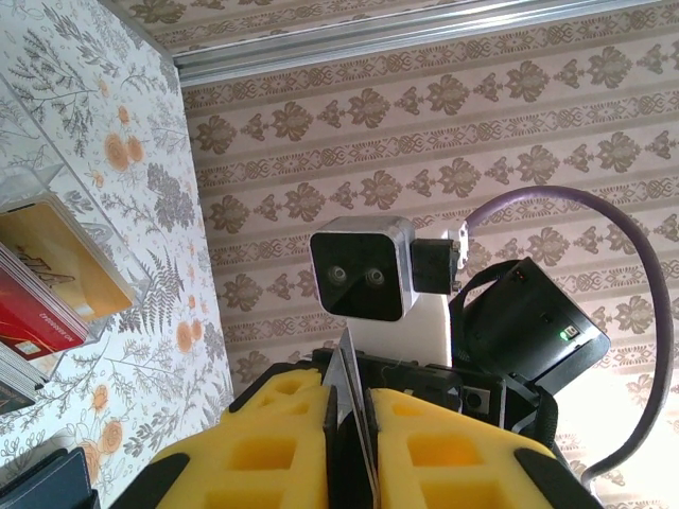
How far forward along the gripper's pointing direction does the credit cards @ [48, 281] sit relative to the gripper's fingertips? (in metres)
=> 0.131 metres.
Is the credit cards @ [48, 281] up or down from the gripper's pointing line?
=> Down.
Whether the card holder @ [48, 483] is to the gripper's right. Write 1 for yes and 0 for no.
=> 0
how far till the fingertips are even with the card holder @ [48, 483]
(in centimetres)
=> 11.0 centimetres.
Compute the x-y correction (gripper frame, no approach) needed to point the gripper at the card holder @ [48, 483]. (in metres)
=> Left by 0.199 metres, down by 0.184 metres.
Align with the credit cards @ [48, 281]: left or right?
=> Left.
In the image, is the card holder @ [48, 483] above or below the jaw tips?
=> Below.
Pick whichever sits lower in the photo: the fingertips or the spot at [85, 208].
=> The fingertips.
